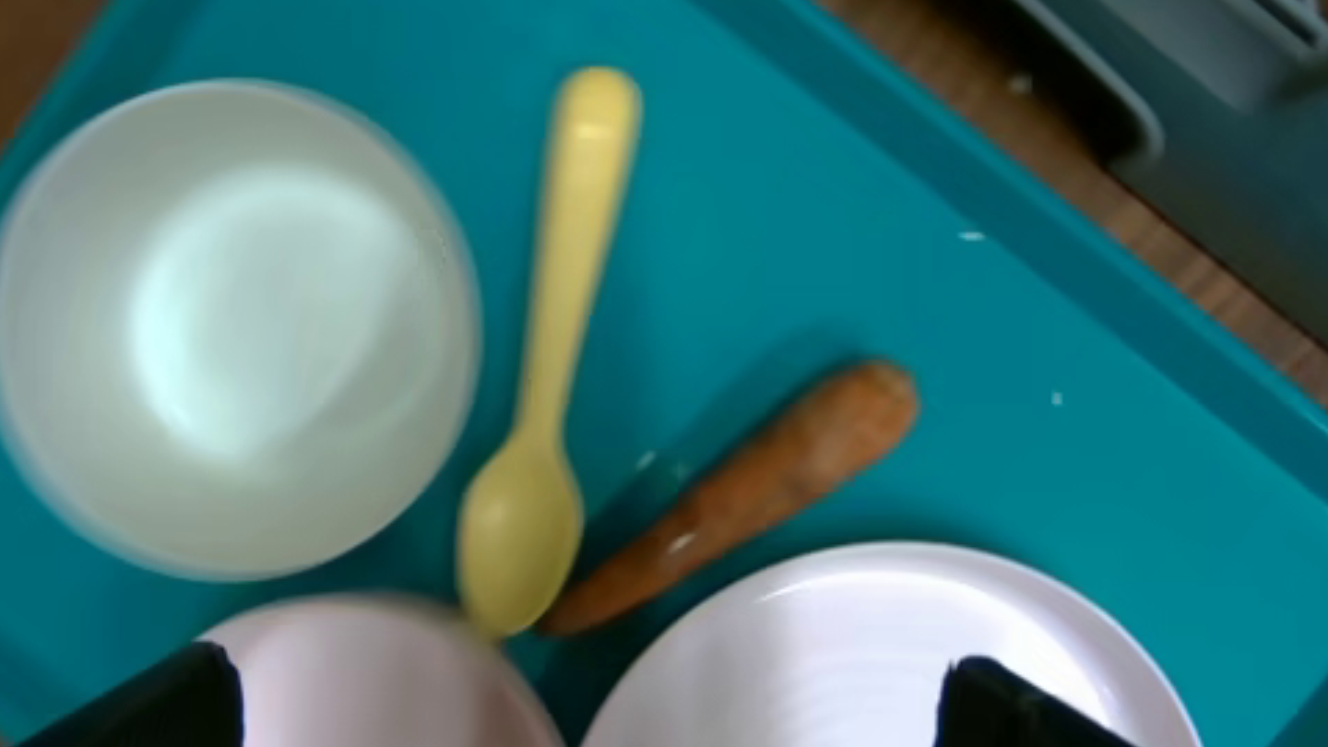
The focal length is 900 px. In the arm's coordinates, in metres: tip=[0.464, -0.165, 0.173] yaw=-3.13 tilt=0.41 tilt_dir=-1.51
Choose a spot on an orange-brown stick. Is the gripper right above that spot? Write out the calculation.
Orange-brown stick: pixel (845, 424)
Where the gripper would land: (600, 463)
Gap right in the image ≈ 0.065 m
Gap up in the image ≈ 0.015 m
Image right, in the arm's axes = (cos(yaw), sin(yaw)) = (cos(-3.13), sin(-3.13)) = (-1.000, -0.012)
Image up, in the arm's axes = (-sin(yaw), cos(yaw)) = (0.012, -1.000)
Move = gap right · image right + gap up · image up = 0.065 · (-1.000, -0.012) + 0.015 · (0.012, -1.000) = (-0.065, -0.016) m
New position = tip + move = (0.464, -0.165) + (-0.065, -0.016) = (0.399, -0.181) m
Length of the move = √((-0.065)² + (-0.016)²) = 0.067 m
Lined up (within 0.02 m)? 0.067 ≥ 0.02, so no
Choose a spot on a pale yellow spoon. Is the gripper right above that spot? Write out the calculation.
Pale yellow spoon: pixel (524, 504)
Where the gripper would land: (600, 463)
Gap right in the image ≈ -0.021 m
Gap up in the image ≈ -0.011 m
Image right, in the arm's axes = (cos(yaw), sin(yaw)) = (cos(-3.13), sin(-3.13)) = (-1.000, -0.012)
Image up, in the arm's axes = (-sin(yaw), cos(yaw)) = (0.012, -1.000)
Move = gap right · image right + gap up · image up = -0.021 · (-1.000, -0.012) + (-0.011) · (0.012, -1.000) = (0.021, 0.011) m
New position = tip + move = (0.464, -0.165) + (0.021, 0.011) = (0.485, -0.154) m
Length of the move = √(0.021² + 0.011²) = 0.024 m
Lined up (within 0.02 m)? 0.024 ≥ 0.02, so no
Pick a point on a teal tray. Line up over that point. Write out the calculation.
Teal tray: pixel (839, 233)
Where the gripper would land: (600, 463)
Gap right in the image ≈ 0.069 m
Gap up in the image ≈ 0.068 m
Image right, in the arm's axes = (cos(yaw), sin(yaw)) = (cos(-3.13), sin(-3.13)) = (-1.000, -0.012)
Image up, in the arm's axes = (-sin(yaw), cos(yaw)) = (0.012, -1.000)
Move = gap right · image right + gap up · image up = 0.069 · (-1.000, -0.012) + 0.068 · (0.012, -1.000) = (-0.068, -0.069) m
New position = tip + move = (0.464, -0.165) + (-0.068, -0.069) = (0.396, -0.234) m
Length of the move = √((-0.068)² + (-0.069)²) = 0.097 m
Lined up already (within 0.02 m)? 0.097 ≥ 0.02, so no
